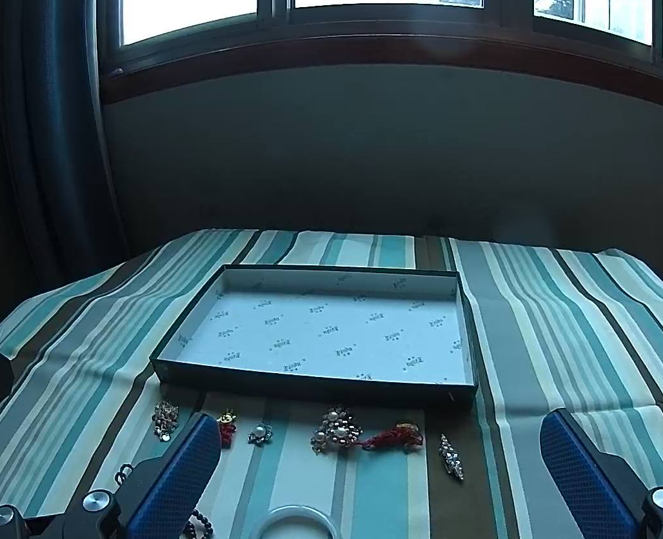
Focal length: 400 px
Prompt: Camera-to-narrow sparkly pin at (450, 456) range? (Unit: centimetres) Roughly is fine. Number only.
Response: 28

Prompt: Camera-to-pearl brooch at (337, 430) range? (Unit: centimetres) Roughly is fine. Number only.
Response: 31

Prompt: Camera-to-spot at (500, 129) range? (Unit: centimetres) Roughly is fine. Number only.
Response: 81

